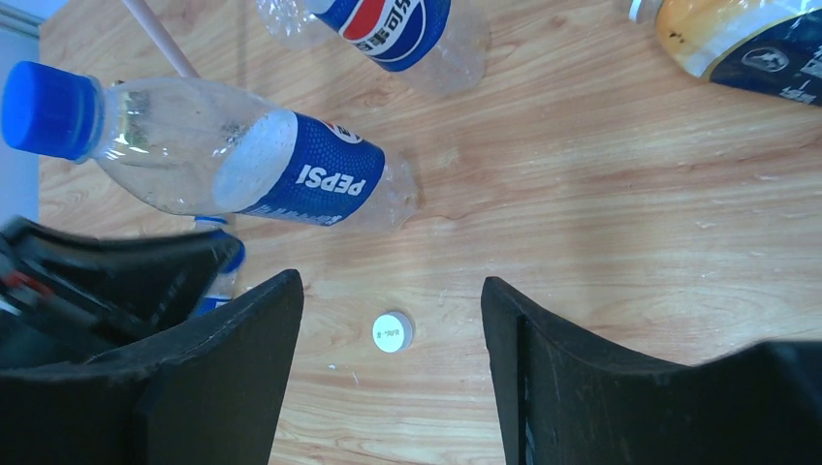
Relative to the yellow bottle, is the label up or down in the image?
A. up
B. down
B. down
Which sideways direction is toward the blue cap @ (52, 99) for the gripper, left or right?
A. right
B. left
B. left
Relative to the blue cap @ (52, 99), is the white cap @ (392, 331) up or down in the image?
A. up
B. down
B. down
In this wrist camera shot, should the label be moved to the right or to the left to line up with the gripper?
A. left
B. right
B. right
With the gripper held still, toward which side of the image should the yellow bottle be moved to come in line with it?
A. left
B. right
A. left
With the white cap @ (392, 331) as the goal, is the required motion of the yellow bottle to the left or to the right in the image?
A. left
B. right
A. left
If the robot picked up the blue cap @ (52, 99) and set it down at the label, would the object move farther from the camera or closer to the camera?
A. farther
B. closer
A. farther
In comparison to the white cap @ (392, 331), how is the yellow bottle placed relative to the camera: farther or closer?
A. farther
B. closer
B. closer
